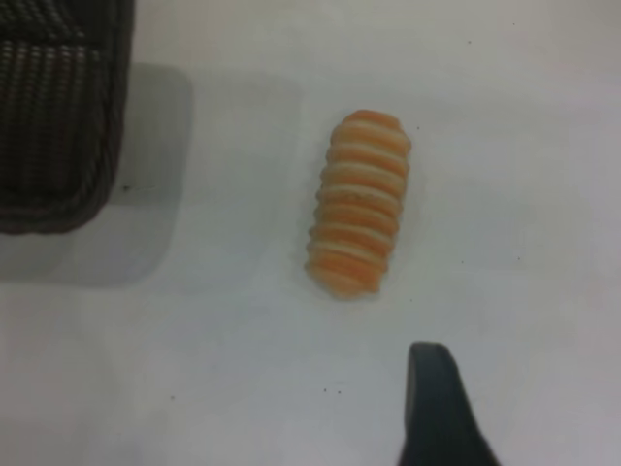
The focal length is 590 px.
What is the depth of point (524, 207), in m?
0.455
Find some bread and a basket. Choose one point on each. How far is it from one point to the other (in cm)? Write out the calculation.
Bread: pixel (358, 216), depth ~ 41.2 cm
Basket: pixel (58, 107), depth ~ 48.4 cm
Offset in the image plane ~ 25.4 cm
Depth offset = 48.4 - 41.2 = 7.2 cm
Distance = sqrt(offset in the image plane**2 + depth offset**2) = sqrt(25.4**2 + 7.2**2) = 26.4 cm
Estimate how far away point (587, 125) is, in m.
0.479
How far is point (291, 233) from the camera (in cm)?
45.9
